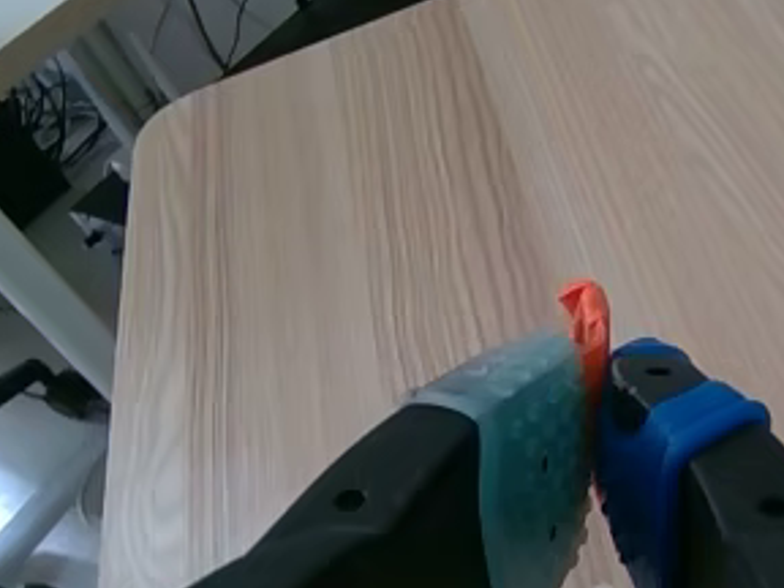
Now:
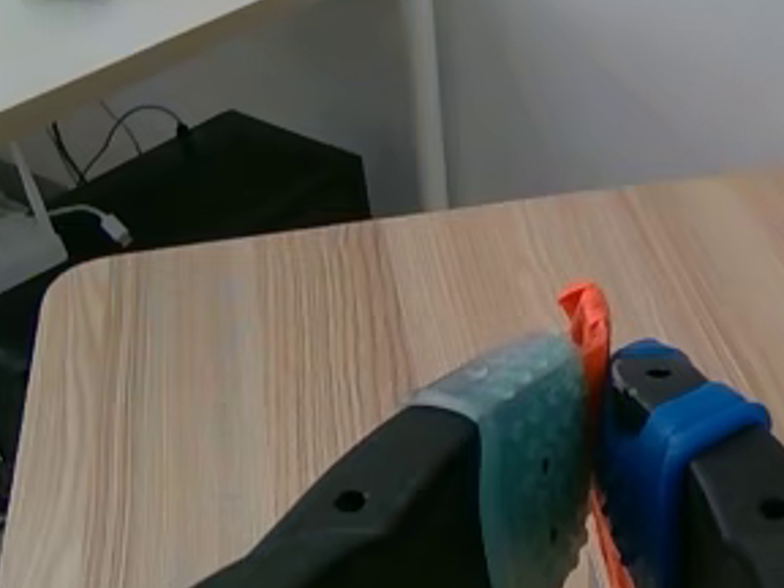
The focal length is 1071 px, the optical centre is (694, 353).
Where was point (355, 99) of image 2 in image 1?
out of view
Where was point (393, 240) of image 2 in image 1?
[469, 7]
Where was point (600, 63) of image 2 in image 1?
out of view
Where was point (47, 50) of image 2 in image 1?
out of view
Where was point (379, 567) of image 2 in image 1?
on the gripper
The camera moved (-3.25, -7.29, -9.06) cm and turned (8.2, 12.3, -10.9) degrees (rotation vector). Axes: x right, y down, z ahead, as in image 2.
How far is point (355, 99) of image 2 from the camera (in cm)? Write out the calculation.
Same point in image 1: out of view, so can't triangulate
Estimated depth ≈ 125.4 cm
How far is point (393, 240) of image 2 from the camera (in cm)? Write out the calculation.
Same point in image 1: (469, 7)
Lens distortion: small
Corrected for the turn = (469, 7) rotated by (-8.2, -12.3, 10.9) degrees = (288, 94)
Parallax in y = 94 − 240 = -146 px
Pixels from centre = 94 − 353 = -259 px
Depth = (focal length × move down − pixels from centre × move ahead) / parallax = (1071 × (-7.29) − (-259) × (-9.06)) / (-146) = (-7807.59 − 2346.54) / (-146) = -10154.13 / (-146) = 69.5 cm
